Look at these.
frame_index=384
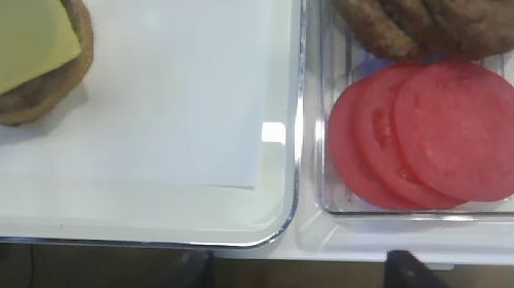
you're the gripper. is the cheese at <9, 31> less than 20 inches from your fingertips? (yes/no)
yes

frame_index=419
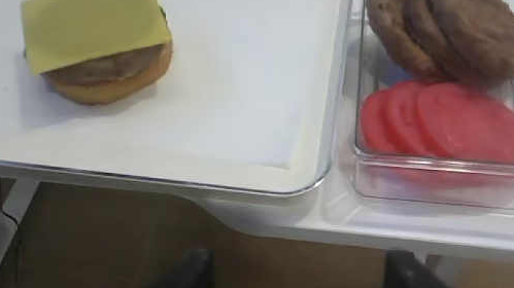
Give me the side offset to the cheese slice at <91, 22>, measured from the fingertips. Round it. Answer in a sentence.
The off-center distance of the cheese slice at <91, 22> from the gripper centerline is 6 inches left.

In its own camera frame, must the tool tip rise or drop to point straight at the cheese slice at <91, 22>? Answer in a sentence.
For the jaws to point directly at the cheese slice at <91, 22>, the camera frame direction is up.

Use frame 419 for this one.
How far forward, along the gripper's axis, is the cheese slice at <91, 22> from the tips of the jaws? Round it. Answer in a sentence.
Projected onto the approach axis, the distance from the fingertips to the cheese slice at <91, 22> comes to 10 inches.

